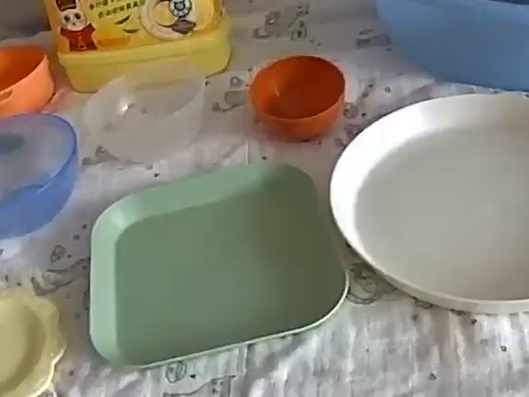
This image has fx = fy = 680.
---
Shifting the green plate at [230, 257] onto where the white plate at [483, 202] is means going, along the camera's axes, 150 mm to the right, 33 mm up and 17 mm forward.
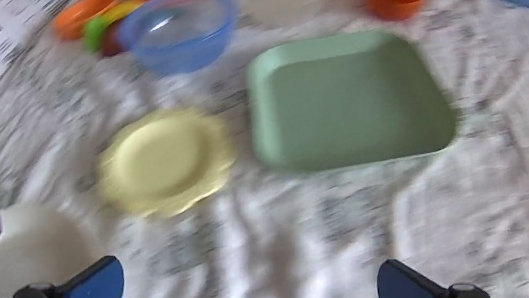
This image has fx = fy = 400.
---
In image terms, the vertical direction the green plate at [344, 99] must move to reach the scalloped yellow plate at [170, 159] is down.
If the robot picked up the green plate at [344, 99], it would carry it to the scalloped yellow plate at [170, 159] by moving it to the left in the frame.
